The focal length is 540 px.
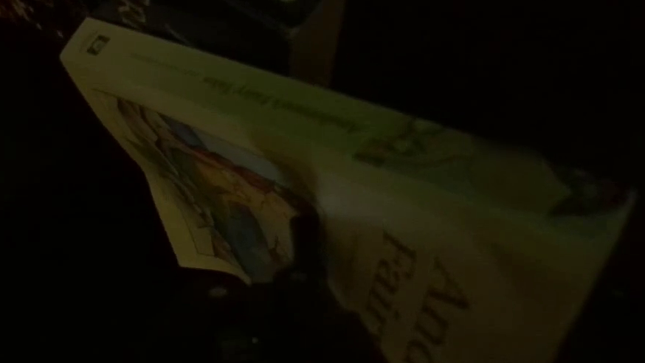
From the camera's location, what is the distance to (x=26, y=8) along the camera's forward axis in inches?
10.14

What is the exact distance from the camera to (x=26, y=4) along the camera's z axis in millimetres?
255

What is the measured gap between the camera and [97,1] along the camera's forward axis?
0.212m

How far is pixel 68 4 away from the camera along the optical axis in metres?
0.230

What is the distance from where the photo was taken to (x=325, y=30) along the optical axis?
0.554 feet

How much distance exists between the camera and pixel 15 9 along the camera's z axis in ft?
0.873

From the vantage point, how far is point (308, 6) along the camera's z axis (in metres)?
0.160
